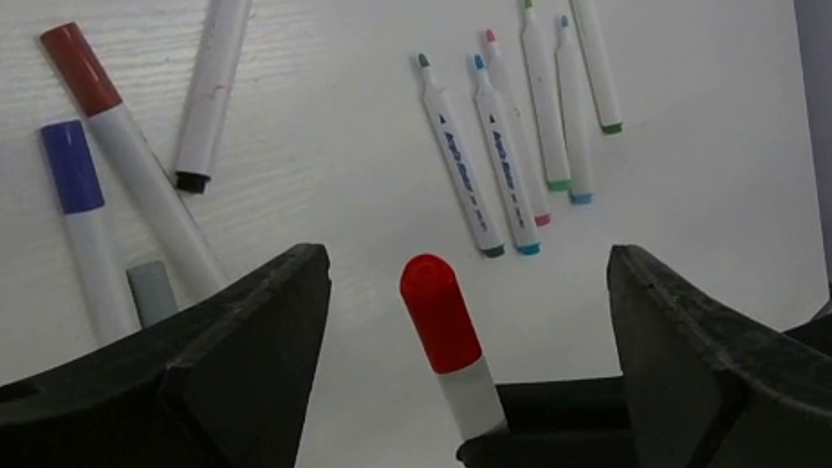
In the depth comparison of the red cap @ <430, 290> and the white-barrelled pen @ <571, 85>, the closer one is the red cap.
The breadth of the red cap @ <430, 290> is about 12 millimeters.
